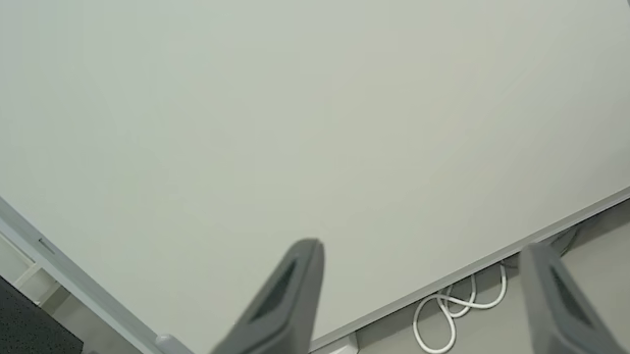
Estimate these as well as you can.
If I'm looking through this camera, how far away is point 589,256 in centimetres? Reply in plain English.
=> The depth of point 589,256 is 74.5 cm.
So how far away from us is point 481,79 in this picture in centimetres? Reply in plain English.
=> The z-distance from the camera to point 481,79 is 67.7 cm.
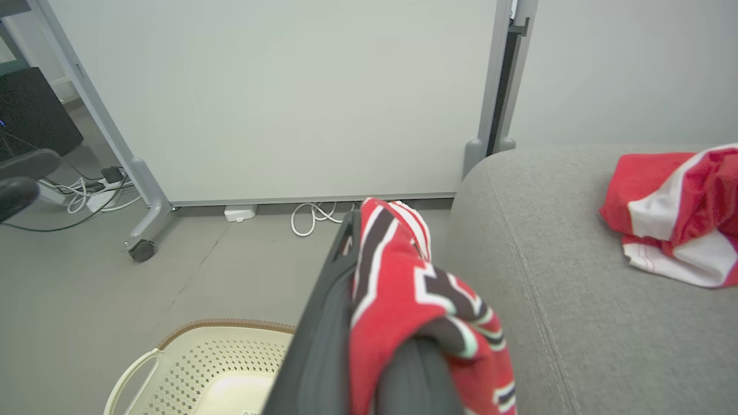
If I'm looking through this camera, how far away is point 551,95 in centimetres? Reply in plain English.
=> The depth of point 551,95 is 62.2 cm.
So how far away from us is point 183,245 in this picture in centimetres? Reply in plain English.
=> The z-distance from the camera to point 183,245 is 83.9 cm.
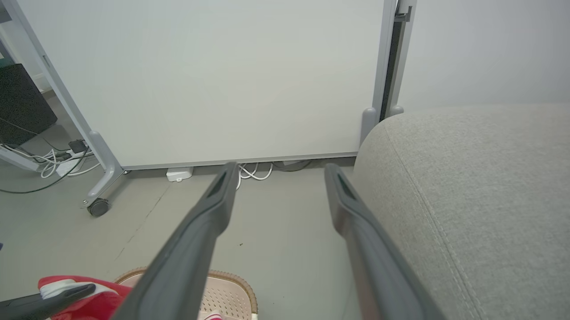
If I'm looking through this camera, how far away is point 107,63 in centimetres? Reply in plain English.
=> The depth of point 107,63 is 61.2 cm.
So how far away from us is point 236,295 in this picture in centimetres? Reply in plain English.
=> The z-distance from the camera to point 236,295 is 37.9 cm.
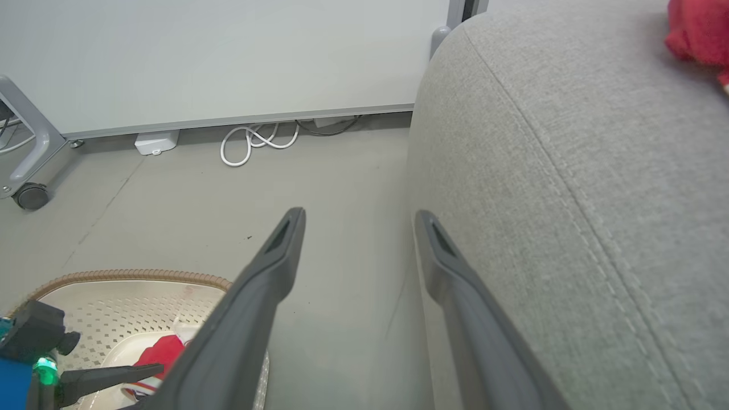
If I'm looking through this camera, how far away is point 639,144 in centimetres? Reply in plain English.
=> The depth of point 639,144 is 11.9 cm.
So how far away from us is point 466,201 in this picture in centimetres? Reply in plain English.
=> The z-distance from the camera to point 466,201 is 18.4 cm.
